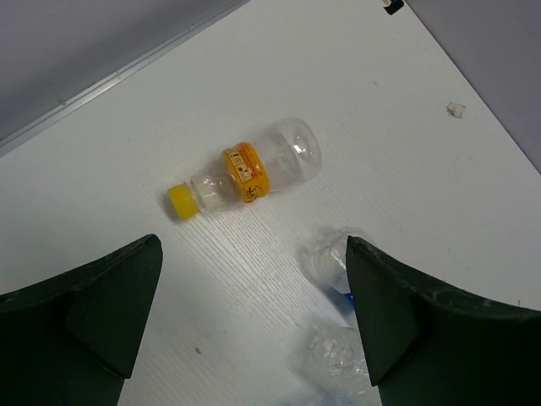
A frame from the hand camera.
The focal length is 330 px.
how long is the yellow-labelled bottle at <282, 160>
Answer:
14.4 centimeters
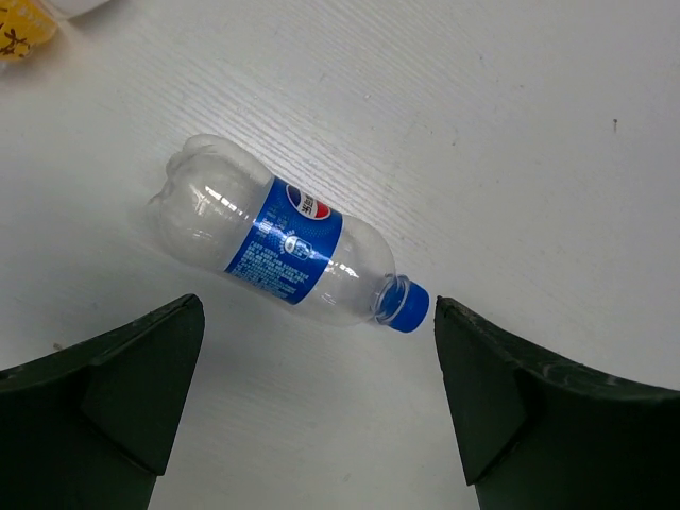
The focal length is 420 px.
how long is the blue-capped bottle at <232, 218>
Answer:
15.8 centimeters
